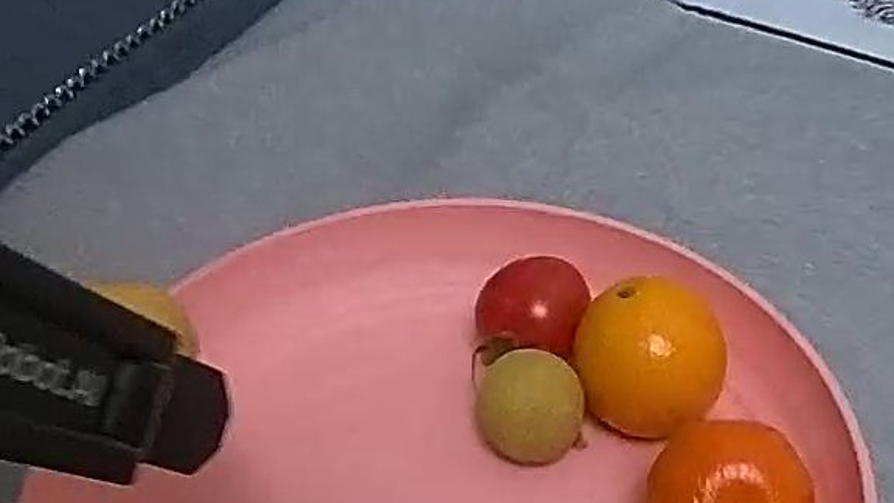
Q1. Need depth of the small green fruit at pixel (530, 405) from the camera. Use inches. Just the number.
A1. 11.1

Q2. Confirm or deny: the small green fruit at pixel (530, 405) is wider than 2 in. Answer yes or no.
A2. No

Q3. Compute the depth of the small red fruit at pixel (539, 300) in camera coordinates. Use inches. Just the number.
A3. 11.9

